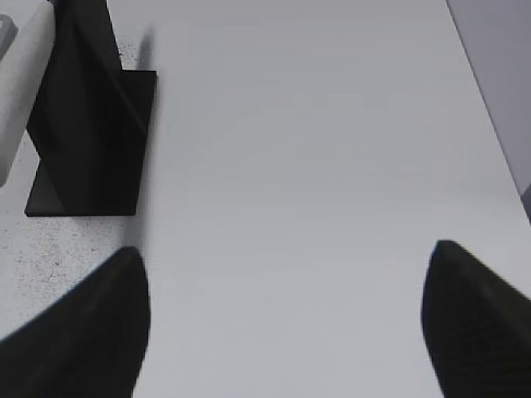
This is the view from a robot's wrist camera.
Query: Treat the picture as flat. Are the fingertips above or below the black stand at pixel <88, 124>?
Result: Below.
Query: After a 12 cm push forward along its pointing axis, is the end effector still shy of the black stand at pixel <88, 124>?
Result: Yes.
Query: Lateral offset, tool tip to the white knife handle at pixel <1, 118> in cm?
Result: left 13.6
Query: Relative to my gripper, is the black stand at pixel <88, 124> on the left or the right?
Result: left
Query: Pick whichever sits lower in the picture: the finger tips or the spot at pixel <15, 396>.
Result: The spot at pixel <15, 396>.
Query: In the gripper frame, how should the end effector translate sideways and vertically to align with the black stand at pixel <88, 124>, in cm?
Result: left 13.9 / down 5.2
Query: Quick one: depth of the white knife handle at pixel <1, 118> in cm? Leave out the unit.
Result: 25.9
